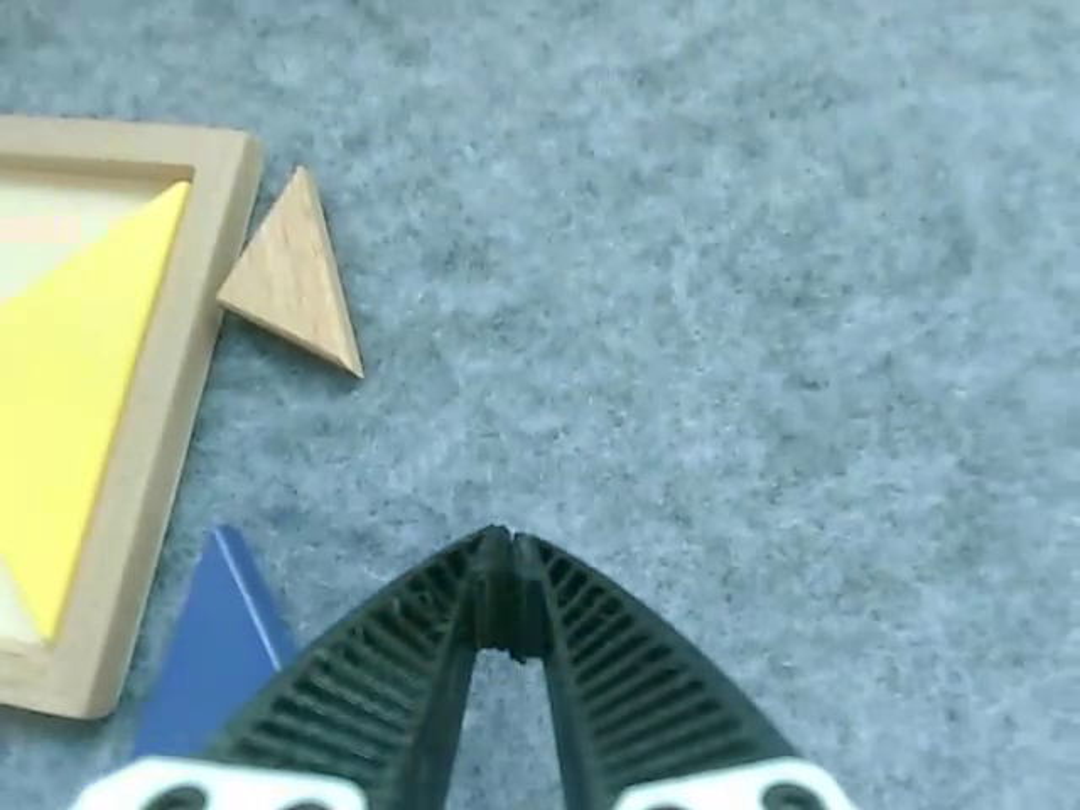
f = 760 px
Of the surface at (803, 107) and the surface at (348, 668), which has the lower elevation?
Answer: surface at (803, 107)
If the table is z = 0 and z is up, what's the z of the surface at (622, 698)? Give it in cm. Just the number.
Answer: 5.0
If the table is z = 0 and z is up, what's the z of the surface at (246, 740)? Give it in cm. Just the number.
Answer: 6.3
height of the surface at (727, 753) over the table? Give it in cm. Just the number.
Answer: 5.5
